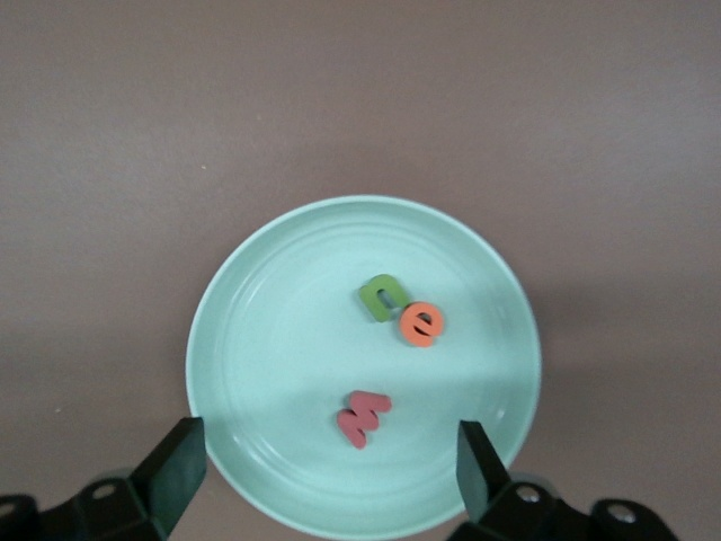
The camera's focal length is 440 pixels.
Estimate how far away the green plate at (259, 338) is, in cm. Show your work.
Real size ≈ 19.8 cm
Opposite edges: (235, 488), (489, 246)
Size in the image = √((489 − 235)² + (488 − 246)²) = 351 px
Depth = focal length × real size ÷ size in the image = 440 × 19.8 ÷ 351 = 24.8 cm
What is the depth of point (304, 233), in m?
0.25
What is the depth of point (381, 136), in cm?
25.8
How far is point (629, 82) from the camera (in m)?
0.26
